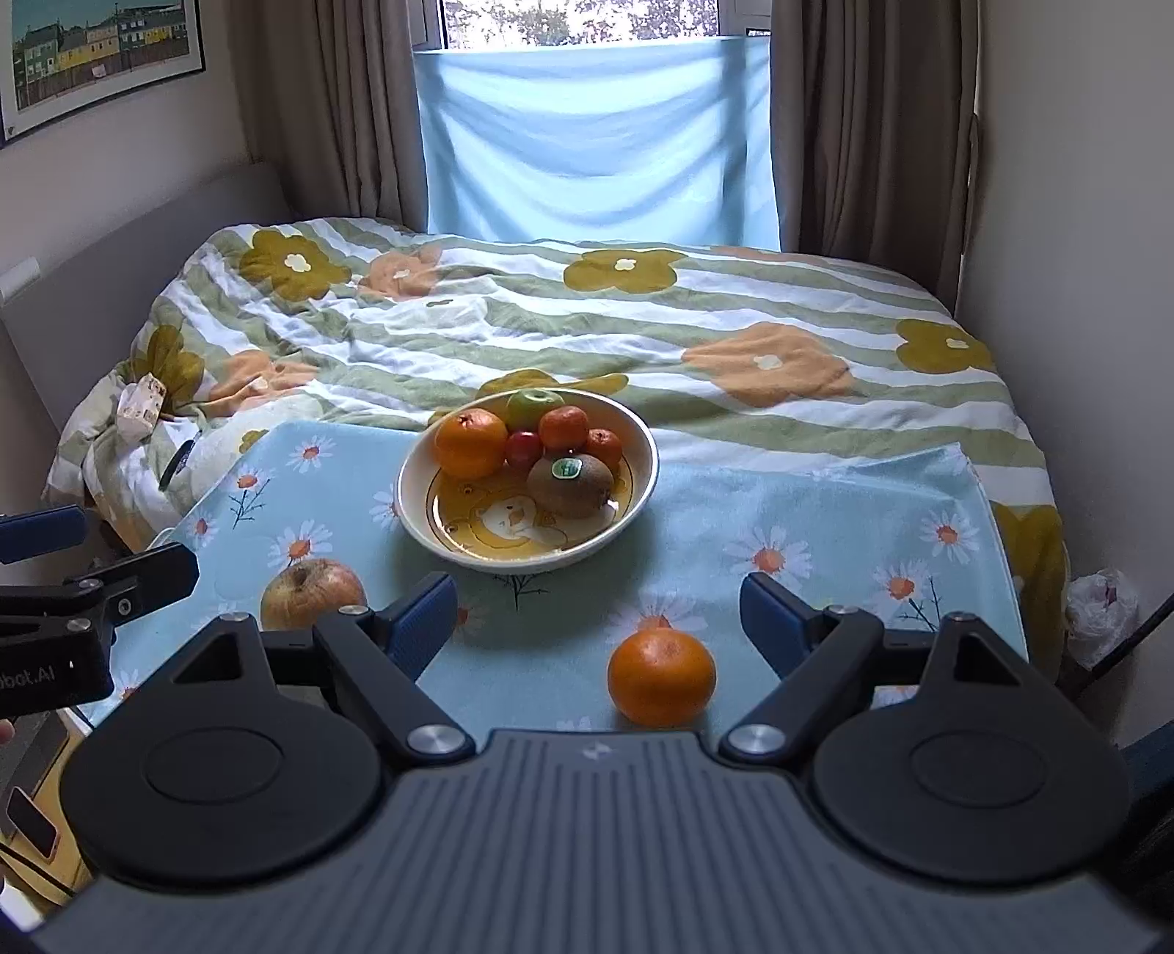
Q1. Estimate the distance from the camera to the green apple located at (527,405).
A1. roughly 0.435 m

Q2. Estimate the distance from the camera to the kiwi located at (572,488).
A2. roughly 0.381 m

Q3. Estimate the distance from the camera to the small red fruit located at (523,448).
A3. roughly 0.416 m

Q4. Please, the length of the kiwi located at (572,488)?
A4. roughly 0.062 m

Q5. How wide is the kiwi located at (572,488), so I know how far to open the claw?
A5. roughly 0.043 m

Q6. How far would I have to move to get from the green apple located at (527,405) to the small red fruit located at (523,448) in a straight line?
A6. roughly 0.040 m

